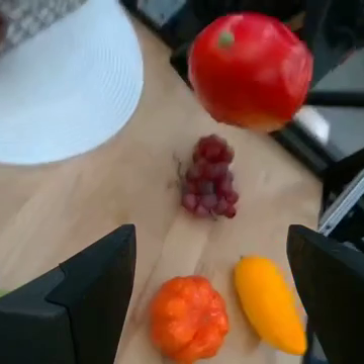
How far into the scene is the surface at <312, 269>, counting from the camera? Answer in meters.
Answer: 0.089 meters
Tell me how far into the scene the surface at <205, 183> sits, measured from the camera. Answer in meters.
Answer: 0.391 meters
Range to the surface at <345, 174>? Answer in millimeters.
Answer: 574 millimeters
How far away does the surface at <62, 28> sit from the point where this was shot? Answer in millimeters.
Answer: 408 millimeters
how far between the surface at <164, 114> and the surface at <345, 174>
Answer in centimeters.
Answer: 34.4 centimeters
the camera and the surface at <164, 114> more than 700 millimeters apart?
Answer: Nope
